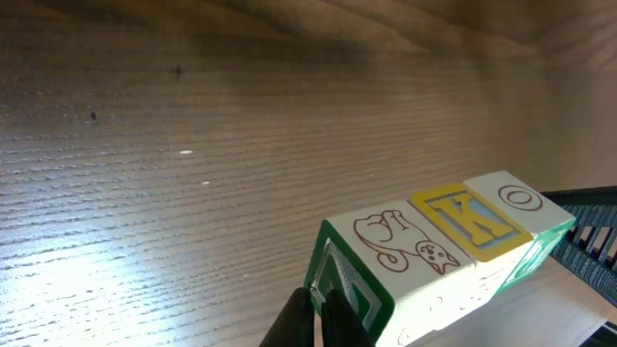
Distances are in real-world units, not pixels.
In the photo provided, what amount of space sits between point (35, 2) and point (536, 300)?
0.546m

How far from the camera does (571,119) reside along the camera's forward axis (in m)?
0.382

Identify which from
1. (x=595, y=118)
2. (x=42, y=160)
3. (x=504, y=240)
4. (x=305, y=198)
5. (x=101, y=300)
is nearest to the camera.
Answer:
(x=504, y=240)

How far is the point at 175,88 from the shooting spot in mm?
158

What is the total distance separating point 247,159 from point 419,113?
12.8 centimetres

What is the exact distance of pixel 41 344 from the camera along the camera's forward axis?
0.496 ft

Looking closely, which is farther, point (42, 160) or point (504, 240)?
point (42, 160)

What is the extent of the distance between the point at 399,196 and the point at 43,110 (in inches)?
8.03

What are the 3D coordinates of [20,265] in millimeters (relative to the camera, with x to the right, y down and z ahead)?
(-112, 36, 141)

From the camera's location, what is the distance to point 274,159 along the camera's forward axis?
19.2 cm

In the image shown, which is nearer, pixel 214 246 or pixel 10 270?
pixel 10 270

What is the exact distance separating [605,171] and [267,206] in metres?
0.516

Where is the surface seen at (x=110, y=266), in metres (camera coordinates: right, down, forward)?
(-0.087, 0.041, 0.159)

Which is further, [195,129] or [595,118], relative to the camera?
[595,118]

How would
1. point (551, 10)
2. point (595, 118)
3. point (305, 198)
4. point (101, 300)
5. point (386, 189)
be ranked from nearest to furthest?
point (101, 300), point (305, 198), point (386, 189), point (551, 10), point (595, 118)

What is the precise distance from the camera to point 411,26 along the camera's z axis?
224 mm

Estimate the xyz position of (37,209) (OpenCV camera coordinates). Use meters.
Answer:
(-0.104, 0.014, 0.140)

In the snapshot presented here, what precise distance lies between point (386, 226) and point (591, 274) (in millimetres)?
92

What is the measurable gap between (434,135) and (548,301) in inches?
14.76

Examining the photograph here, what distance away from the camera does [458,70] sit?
25.9 centimetres

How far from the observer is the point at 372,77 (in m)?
0.217

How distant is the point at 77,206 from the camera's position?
14.7cm

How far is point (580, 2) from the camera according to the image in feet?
1.100
